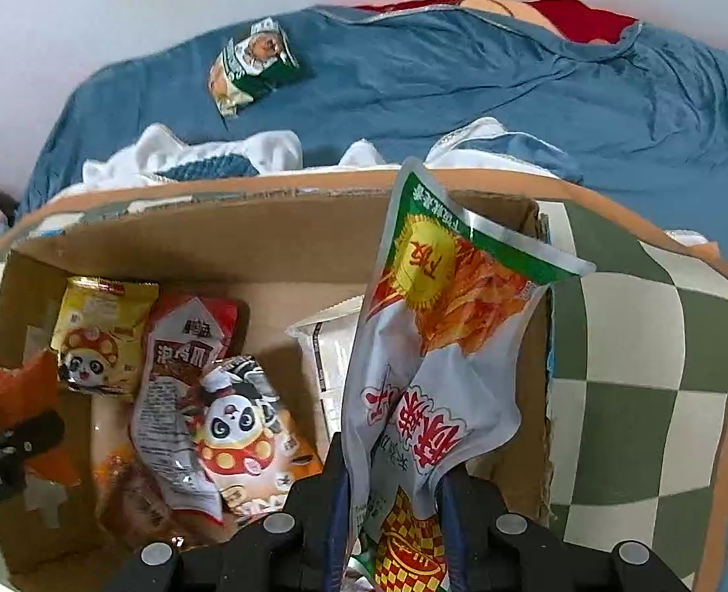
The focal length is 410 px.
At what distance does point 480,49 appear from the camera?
608 millimetres

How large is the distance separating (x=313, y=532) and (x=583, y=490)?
0.193 m

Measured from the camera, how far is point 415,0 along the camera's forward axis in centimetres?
65.2

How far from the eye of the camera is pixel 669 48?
0.500 m

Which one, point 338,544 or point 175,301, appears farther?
point 175,301

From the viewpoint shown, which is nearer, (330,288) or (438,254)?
(438,254)

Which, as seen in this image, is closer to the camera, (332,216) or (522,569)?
(522,569)

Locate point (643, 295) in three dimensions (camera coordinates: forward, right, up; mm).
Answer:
(221, 180, 5)

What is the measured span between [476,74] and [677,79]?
0.392 meters

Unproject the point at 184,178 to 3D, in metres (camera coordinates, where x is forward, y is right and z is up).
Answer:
(0.416, -0.202, 0.136)

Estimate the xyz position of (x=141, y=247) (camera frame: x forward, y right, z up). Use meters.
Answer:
(0.206, -0.126, 0.030)

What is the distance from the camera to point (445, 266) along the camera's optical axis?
100mm

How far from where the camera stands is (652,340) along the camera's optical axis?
0.688 feet

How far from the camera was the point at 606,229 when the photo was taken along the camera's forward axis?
10.42 inches

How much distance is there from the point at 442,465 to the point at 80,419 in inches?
12.59

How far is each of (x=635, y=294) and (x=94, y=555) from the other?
0.466 meters

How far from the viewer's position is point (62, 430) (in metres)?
0.183

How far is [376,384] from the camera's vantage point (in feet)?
0.325

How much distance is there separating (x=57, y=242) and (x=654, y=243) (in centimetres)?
44.7

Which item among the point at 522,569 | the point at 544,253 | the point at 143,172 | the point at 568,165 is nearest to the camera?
the point at 522,569

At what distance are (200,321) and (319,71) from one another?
1.866 ft

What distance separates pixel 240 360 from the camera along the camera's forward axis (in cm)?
21.8

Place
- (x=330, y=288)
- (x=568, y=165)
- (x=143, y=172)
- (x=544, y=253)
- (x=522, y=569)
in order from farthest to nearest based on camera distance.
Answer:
(x=143, y=172)
(x=568, y=165)
(x=330, y=288)
(x=544, y=253)
(x=522, y=569)
